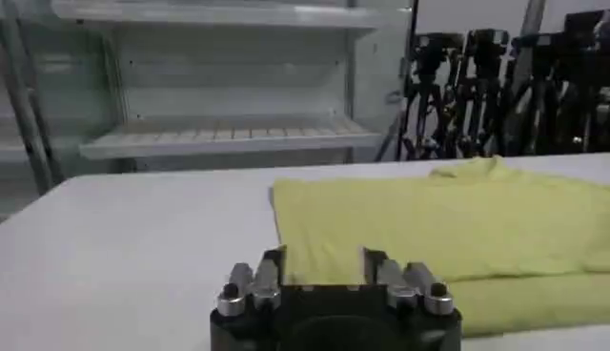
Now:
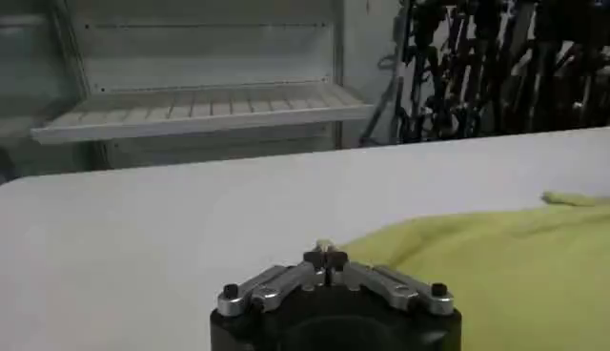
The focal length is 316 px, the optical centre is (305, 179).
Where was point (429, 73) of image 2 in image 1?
[432, 108]
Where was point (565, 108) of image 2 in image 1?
[565, 142]
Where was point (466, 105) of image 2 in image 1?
[469, 138]
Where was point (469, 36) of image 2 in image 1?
[469, 75]
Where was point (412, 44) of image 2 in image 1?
[416, 81]
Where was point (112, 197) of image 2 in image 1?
[154, 192]
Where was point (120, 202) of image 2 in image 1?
[160, 195]
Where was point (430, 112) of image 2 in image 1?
[434, 143]
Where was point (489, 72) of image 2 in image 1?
[491, 109]
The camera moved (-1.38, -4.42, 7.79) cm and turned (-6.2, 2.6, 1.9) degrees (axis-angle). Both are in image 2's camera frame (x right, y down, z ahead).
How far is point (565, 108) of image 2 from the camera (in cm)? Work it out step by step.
Match in image 1: (565, 142)
Lens distortion: small
With the camera's turn undone = (565, 142) rotated by (6.2, -2.6, -1.9) degrees = (545, 100)
Disparity in x = 545 - 565 = -20 px
Pixels from centre = 545 - 305 = 240 px
Depth = (focal length * move right - pixels from centre * move ahead) / disparity = (316 * (-1.38) - 240 * 7.79) / (-20) = (-436.08 - 1869.6) / (-20) = -2305.68 / (-20) = 115.3 cm
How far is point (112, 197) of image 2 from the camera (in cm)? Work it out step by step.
Match in image 1: (154, 192)
Lens distortion: small
With the camera's turn undone = (154, 192) rotated by (6.2, -2.6, -1.9) degrees = (136, 163)
Disparity in y = 163 - 197 = -34 px
Pixels from centre = 163 - 179 = -16 px
Depth = (focal length * move down - pixels from centre * move ahead) / disparity = (316 * (-4.42) - (-16) * 7.79) / (-34) = (-1396.72 - (-124.64)) / (-34) = -1272.08 / (-34) = 37.4 cm
